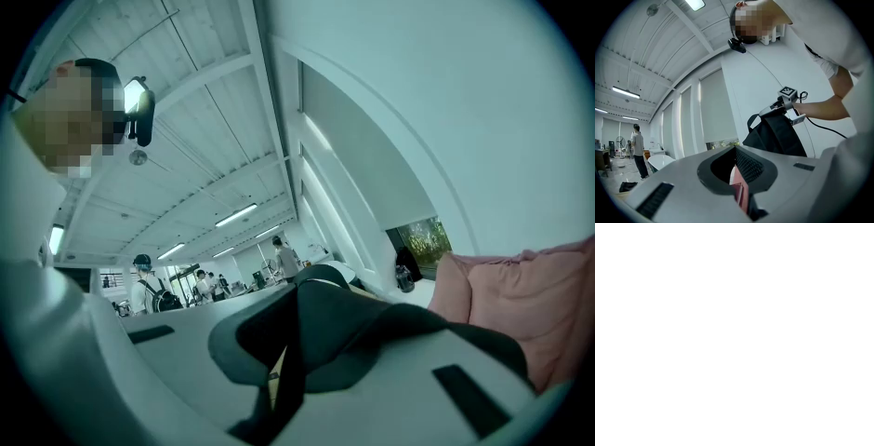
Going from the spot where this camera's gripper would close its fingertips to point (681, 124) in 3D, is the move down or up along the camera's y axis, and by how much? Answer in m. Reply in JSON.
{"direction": "down", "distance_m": 0.321}

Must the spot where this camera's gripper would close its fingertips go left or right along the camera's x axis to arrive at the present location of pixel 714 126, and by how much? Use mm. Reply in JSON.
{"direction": "left", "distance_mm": 383}

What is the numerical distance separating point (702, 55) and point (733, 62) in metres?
0.888

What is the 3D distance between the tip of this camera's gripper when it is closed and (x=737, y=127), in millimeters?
771

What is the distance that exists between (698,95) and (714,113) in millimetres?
686

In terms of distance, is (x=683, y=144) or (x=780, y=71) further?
(x=683, y=144)

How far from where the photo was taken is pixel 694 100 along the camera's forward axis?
4.333ft

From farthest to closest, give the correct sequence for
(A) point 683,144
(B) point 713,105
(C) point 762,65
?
(A) point 683,144 > (B) point 713,105 > (C) point 762,65

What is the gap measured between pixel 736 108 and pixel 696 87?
49.11 inches

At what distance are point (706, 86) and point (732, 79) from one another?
776 mm

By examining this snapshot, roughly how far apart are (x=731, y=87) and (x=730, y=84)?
65 millimetres

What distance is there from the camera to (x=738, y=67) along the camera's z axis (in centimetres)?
108.7

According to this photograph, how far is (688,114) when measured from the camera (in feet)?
5.189

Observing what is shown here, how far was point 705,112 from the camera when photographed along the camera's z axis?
4.469 feet

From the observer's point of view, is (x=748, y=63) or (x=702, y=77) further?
(x=702, y=77)

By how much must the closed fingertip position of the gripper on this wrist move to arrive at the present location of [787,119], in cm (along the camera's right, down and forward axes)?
(18.8, -2.4, 9.3)

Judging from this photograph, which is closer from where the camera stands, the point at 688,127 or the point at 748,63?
the point at 748,63

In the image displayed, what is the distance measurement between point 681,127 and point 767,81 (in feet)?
7.654

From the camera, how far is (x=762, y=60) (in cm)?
95.5

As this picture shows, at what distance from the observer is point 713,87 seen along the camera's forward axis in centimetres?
142.5

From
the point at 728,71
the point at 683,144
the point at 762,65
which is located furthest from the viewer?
the point at 683,144

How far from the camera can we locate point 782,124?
0.202 metres

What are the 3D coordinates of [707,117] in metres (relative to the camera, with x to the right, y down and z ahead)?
(-0.542, 0.112, 1.323)

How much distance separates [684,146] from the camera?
1.472 metres

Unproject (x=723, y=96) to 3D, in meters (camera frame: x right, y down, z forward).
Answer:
(-0.194, -0.301, 1.279)

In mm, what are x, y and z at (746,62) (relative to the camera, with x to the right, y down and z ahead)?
(232, -912, 1056)

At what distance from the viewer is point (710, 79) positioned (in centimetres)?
150.8
